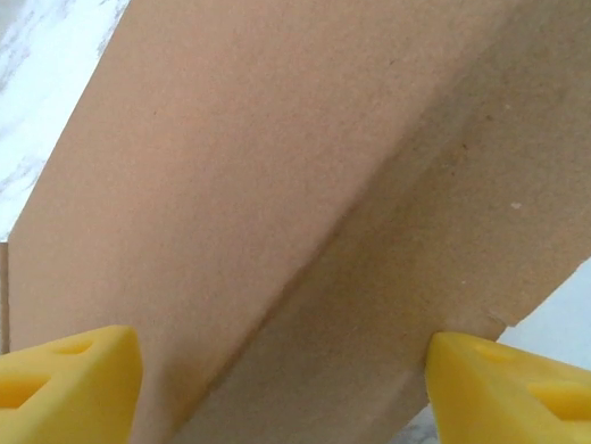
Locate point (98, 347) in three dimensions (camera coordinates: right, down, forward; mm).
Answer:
(-35, 23, 79)

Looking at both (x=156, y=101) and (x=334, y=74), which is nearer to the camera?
(x=334, y=74)

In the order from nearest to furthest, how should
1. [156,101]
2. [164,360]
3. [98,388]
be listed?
[98,388] < [164,360] < [156,101]

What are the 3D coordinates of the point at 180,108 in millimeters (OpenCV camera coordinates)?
(-32, -32, 122)

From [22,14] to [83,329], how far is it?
0.408m

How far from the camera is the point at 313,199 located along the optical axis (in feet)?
0.259

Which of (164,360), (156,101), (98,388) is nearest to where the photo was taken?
(98,388)

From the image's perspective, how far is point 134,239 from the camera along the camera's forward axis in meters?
0.124

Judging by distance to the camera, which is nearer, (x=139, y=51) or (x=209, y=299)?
(x=209, y=299)

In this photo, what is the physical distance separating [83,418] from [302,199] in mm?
51

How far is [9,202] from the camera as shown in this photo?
0.320m

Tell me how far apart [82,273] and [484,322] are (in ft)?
0.396

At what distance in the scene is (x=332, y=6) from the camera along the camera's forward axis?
0.284 ft

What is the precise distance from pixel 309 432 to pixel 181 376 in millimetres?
31

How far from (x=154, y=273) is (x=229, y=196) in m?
0.032

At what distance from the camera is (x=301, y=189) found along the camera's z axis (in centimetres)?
8.1

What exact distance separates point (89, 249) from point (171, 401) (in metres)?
0.073

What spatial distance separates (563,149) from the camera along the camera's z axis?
7.6 cm

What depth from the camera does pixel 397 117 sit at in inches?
2.74

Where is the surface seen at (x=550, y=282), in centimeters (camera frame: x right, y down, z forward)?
(5.3, 1.3, 9.3)

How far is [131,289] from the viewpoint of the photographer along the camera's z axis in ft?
0.389

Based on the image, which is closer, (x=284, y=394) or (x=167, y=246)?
(x=284, y=394)

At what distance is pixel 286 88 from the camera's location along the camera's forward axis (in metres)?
0.091
